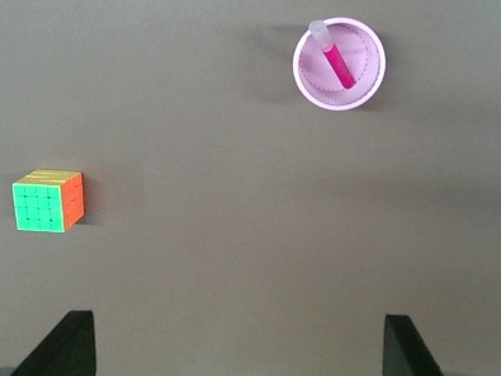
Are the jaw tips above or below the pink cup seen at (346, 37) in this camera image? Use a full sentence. The jaw tips appear below the pink cup seen at (346, 37) in the camera image.
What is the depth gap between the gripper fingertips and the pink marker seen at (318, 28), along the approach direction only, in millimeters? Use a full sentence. Along the tool axis, the pink marker seen at (318, 28) sits beyond the tool tip by 313 millimeters.
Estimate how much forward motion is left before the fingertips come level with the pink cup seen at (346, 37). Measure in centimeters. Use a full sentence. Moving straight along its axis, the tool tip reaches the level of the pink cup seen at (346, 37) after 40.7 centimeters.
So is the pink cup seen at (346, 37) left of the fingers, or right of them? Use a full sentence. With respect to the fingers, the pink cup seen at (346, 37) is located on the right.
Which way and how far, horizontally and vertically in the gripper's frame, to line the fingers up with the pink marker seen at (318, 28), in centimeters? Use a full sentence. To center the pink marker seen at (318, 28) on the tool axis, the gripper moves 5.6 centimeters right and 15.7 centimeters up.
